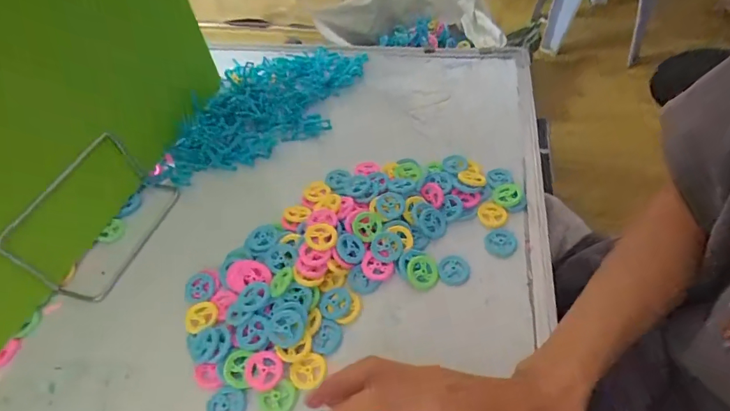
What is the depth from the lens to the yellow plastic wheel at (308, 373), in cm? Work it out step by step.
Opposite edges: (289, 371), (327, 371)
Physical size parallel to the image plane ≈ 3.1 cm
Apparent size = 327 - 289 = 38 px
Focal length ≈ 400 px
Distance = focal length * physical size / apparent size = 400 * 3.1 / 38 = 32.6 cm
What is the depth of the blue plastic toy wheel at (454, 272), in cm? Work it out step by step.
Opposite edges: (438, 270), (470, 270)
Physical size parallel to the image plane ≈ 3.1 cm
Apparent size = 470 - 438 = 32 px
Distance = focal length * physical size / apparent size = 400 * 3.1 / 32 = 38.8 cm
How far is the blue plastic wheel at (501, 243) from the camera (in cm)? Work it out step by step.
Opposite edges: (484, 243), (517, 243)
Physical size parallel to the image plane ≈ 3.3 cm
Apparent size = 517 - 484 = 33 px
Distance = focal length * physical size / apparent size = 400 * 3.3 / 33 = 40.0 cm
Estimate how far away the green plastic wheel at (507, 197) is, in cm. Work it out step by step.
Opposite edges: (491, 195), (523, 195)
Physical size parallel to the image plane ≈ 3.3 cm
Apparent size = 523 - 491 = 32 px
Distance = focal length * physical size / apparent size = 400 * 3.3 / 32 = 41.2 cm
